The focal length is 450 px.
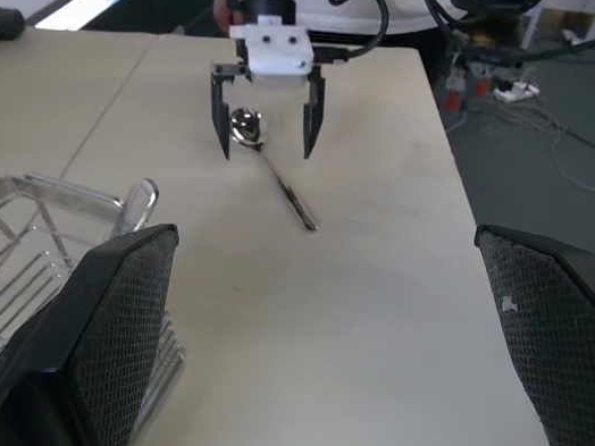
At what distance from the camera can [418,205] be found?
0.41 m

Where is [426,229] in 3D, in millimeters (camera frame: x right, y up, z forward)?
(110, -6, 389)

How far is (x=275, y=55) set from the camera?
32.8 cm

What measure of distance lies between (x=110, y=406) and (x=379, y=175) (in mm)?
392

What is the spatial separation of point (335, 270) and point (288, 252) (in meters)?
0.04

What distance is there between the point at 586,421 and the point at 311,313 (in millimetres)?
256

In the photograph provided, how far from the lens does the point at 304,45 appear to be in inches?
13.13

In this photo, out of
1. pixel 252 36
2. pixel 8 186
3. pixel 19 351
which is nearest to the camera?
pixel 19 351

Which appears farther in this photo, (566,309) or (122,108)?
(122,108)

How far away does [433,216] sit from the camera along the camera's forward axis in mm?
402

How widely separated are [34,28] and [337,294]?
64.3 cm

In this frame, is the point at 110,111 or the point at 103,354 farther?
the point at 110,111

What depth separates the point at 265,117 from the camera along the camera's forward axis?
49.6 centimetres

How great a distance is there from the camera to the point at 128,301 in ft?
0.25

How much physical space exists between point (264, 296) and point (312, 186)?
131 millimetres

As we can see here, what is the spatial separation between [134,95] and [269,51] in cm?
26.1

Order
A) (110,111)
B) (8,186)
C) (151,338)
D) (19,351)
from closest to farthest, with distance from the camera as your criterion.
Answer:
(19,351) → (151,338) → (8,186) → (110,111)

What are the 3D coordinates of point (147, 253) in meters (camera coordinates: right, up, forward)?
(-0.029, -0.006, 0.086)

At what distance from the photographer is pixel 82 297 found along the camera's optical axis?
6.7 cm

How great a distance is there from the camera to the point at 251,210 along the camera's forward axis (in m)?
0.39

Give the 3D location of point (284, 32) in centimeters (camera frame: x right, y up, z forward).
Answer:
(-1.0, 14.7, 33.9)

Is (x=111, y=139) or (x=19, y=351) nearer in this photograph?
(x=19, y=351)

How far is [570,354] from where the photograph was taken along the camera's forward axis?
72mm
